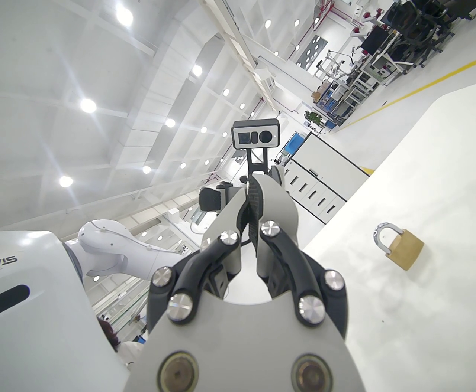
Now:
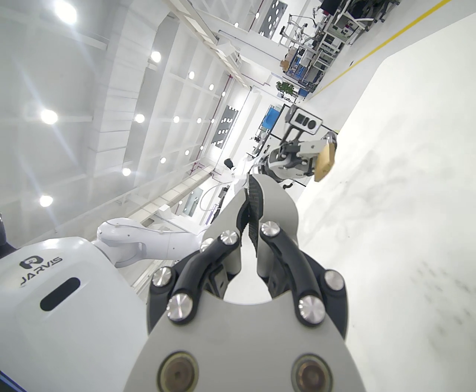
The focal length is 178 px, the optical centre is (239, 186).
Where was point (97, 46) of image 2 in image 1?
[146, 52]
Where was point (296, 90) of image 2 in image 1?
[323, 121]
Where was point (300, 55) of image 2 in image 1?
[333, 89]
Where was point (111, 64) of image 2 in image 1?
[153, 69]
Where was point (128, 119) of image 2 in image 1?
[160, 122]
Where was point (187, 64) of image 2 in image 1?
[224, 82]
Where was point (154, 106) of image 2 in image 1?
[185, 114]
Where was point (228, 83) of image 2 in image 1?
[259, 105]
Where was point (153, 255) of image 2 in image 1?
[133, 270]
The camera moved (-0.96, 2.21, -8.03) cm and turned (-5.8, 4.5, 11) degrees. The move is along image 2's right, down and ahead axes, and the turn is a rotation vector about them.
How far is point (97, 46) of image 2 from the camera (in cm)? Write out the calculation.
Match in image 1: (146, 52)
Lens distortion: too large to triangulate
Estimated depth ~ 225.4 cm
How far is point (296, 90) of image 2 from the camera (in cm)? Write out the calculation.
Match in image 1: (323, 121)
Lens distortion: small
With the camera's turn undone = (323, 121) rotated by (5.8, -4.5, -11) degrees = (294, 88)
Shift in x = 294 - 296 = -2 px, too small to triangulate
Estimated depth ~ 573.6 cm
